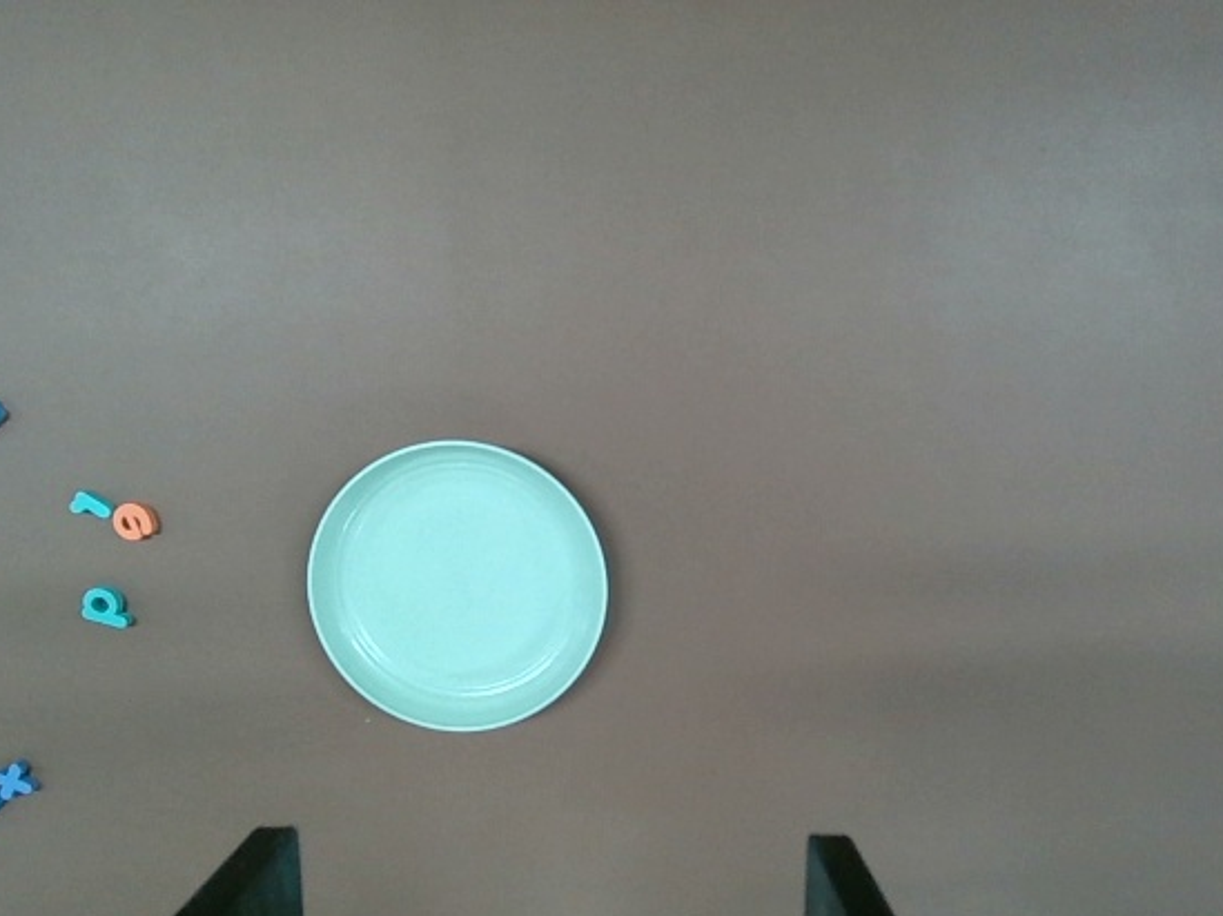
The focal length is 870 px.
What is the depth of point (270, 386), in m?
0.57
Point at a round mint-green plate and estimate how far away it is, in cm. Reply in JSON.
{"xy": [457, 578], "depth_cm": 59.0}
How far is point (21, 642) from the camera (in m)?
0.61
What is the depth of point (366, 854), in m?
0.64
